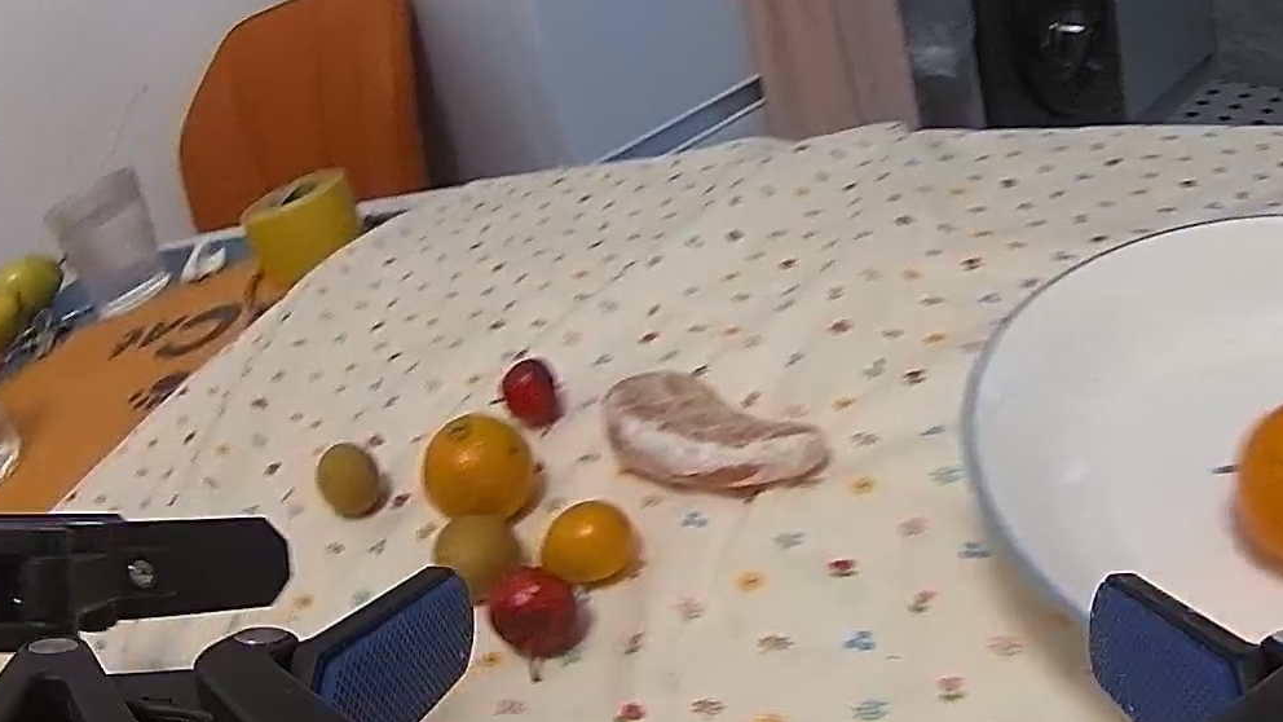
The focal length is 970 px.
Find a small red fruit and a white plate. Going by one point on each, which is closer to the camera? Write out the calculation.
Small red fruit: at (537, 611), depth ≈ 24.8 cm
White plate: at (1111, 400), depth ≈ 27.6 cm
Comparison: 24.8 < 27.6
Closer to the camera: small red fruit
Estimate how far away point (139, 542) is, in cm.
16.0
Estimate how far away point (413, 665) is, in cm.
10.6
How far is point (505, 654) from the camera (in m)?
0.257
